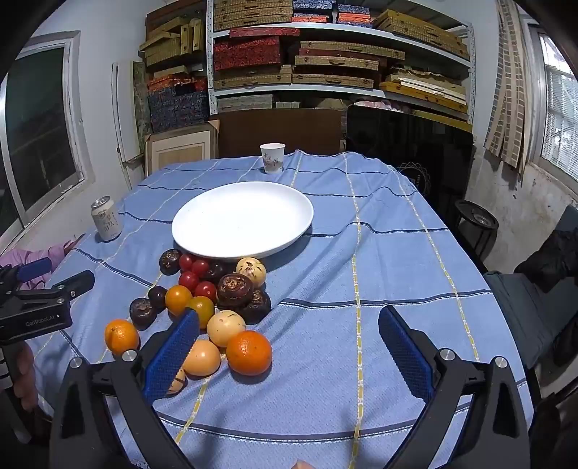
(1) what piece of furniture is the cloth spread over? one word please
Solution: table
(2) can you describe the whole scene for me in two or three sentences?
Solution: a table with a blue striped cloth stands in a room with windows on both sides, and a big white plate sits on it next to a pile of round red, orange, tan and dark brown items. there's a can on the left and a paper cup near the back. behind the table are shelves stacked with boxes, and black gripper parts with blue pads show in the foreground.
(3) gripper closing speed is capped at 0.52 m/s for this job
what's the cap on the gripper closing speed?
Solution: it's capped at 0.52 m/s.
(4) Taking depth into account, what's the distance between the point at (x=226, y=373) and the mandarin at (x=249, y=353)? Answer in a sentence.
Solution: The point at (x=226, y=373) and the mandarin at (x=249, y=353) are 4.5 centimeters apart.
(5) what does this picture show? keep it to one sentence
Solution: a robot gripper's view of a cloth-covered table with a white plate, a pile of round fruit and other round items, a can and a paper cup, with shelves of boxes behind it.
(6) By how much does the camera's distance to the point at (x=434, y=145) exceed its distance to the point at (x=226, y=373)? Answer in a sentence.
Solution: The camera's distance to the point at (x=434, y=145) is greater than its distance to the point at (x=226, y=373) by 97.7 centimeters.
(7) which is deeper the mandarin at (x=249, y=353) or the point at (x=335, y=307)
Answer in a sentence.
Solution: In this photo, of the mandarin at (x=249, y=353) and the point at (x=335, y=307), the more distant one is the point at (x=335, y=307).
